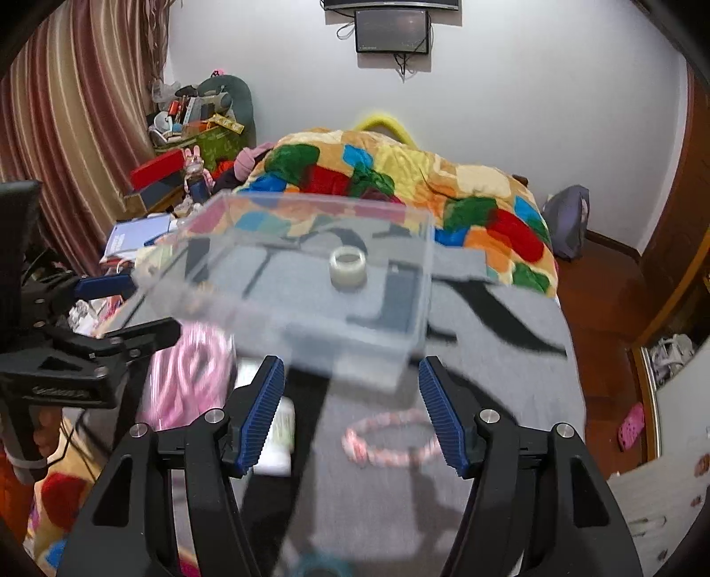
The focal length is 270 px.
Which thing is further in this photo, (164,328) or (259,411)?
(164,328)

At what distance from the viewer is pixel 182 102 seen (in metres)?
1.285

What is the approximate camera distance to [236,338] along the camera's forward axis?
0.217 meters

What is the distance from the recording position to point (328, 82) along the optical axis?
1274 mm

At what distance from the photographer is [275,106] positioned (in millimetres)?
1441

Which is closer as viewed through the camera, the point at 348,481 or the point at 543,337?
the point at 348,481

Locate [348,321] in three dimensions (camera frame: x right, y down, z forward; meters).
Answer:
(0.000, 0.024, 0.253)

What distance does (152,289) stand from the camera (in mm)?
203

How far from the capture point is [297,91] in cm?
134.4

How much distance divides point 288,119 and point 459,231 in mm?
1494

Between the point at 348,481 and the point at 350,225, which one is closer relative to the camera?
the point at 348,481

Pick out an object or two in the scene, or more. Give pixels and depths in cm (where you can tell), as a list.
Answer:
- white tube [282, 433]: 15.7 cm
- white tape roll [349, 267]: 26.6 cm
- clear plastic bin [426, 240]
- patchwork quilt [400, 178]: 75.9 cm

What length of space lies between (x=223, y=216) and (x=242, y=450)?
314mm

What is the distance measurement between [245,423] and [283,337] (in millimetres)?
121

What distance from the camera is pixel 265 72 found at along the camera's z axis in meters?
1.264

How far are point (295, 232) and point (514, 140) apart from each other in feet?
5.282

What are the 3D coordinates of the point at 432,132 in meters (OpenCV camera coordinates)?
(0.499, -0.961, 1.362)

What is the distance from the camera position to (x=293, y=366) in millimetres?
220
